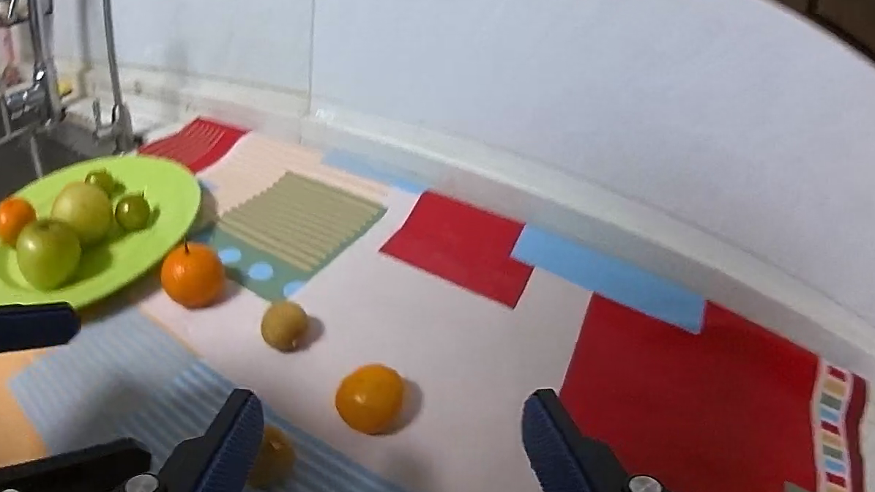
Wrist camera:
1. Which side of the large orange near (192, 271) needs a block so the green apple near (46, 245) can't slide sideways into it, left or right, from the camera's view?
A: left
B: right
A
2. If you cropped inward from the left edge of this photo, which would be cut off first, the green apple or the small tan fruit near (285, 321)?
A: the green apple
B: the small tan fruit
A
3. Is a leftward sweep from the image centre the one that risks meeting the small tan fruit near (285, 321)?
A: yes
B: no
A
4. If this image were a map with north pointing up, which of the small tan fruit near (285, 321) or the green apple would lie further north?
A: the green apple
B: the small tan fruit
A
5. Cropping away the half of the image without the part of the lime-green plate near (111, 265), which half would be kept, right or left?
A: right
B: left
B
